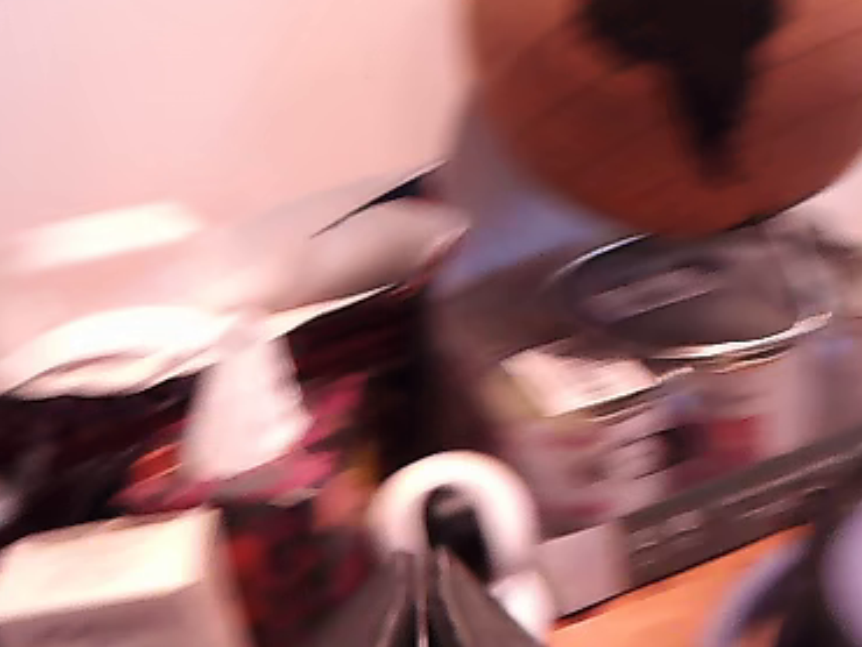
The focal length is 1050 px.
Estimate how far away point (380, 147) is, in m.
0.690
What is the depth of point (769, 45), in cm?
48.7
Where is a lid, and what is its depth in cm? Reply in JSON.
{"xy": [732, 294], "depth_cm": 66.9}
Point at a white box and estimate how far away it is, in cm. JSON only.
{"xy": [106, 624], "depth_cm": 40.1}
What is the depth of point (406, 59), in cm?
66.8
